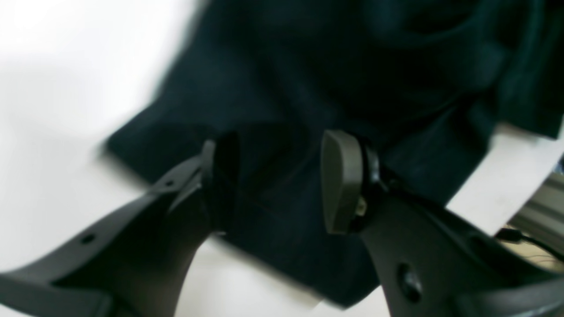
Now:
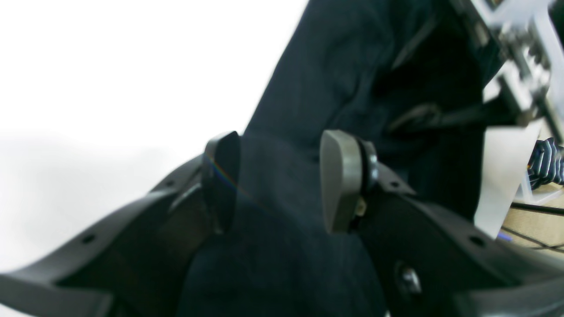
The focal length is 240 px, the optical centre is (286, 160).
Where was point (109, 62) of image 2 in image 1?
out of view
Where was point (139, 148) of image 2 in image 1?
out of view
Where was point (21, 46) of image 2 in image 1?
out of view
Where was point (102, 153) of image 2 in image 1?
out of view
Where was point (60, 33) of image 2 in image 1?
out of view
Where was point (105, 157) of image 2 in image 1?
out of view
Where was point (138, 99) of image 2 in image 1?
out of view
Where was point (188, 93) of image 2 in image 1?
out of view
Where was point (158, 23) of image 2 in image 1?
out of view
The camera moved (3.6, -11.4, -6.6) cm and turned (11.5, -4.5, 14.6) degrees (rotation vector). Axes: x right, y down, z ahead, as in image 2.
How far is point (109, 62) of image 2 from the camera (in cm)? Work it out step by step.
In image 1: out of view, so can't triangulate
Depth by eye ≈ 20.4 cm
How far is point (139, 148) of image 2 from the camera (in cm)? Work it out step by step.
In image 1: out of view, so can't triangulate
Depth by eye ≈ 21.0 cm
